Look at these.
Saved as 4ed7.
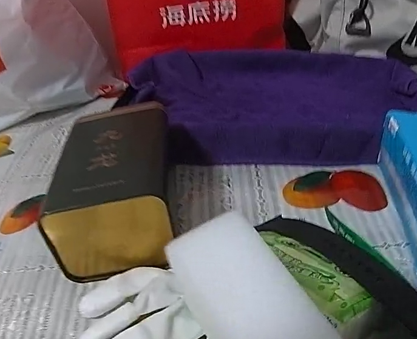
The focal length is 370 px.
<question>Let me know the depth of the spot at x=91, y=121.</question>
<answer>28.3 cm</answer>
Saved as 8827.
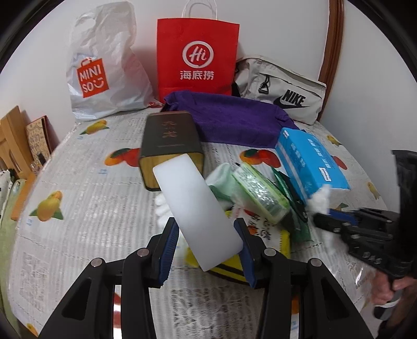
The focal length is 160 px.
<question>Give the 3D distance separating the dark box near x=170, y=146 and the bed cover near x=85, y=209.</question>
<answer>15.3 cm</answer>
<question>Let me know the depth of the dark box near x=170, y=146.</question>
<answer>18.4 cm</answer>
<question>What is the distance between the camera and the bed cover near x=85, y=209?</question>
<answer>17.9 cm</answer>
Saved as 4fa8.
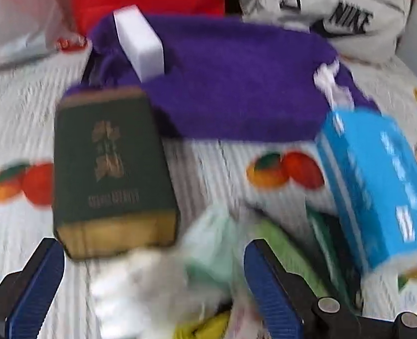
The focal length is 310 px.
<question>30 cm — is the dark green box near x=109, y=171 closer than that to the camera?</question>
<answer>yes</answer>
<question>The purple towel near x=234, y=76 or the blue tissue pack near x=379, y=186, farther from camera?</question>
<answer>the purple towel</answer>
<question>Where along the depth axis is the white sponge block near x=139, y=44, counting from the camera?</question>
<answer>30.3 cm</answer>
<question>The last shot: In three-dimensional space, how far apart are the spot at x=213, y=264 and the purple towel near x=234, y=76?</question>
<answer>25.3 cm</answer>
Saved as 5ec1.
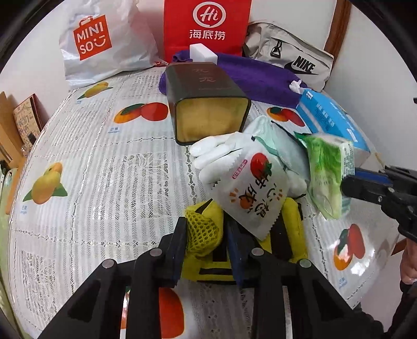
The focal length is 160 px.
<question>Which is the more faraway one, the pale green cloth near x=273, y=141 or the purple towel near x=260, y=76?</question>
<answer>the purple towel</answer>
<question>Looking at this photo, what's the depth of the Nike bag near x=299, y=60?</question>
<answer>32.4 cm</answer>
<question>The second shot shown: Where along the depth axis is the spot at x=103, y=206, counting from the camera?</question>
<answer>18.7 cm</answer>
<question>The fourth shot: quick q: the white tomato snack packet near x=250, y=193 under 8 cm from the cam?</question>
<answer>no</answer>
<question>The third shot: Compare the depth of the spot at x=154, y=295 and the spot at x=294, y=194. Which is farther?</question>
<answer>the spot at x=294, y=194</answer>
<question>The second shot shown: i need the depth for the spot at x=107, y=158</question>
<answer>25.2 cm</answer>
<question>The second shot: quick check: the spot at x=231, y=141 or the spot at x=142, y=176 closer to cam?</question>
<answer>the spot at x=142, y=176</answer>
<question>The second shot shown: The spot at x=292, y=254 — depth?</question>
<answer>16.3 cm</answer>
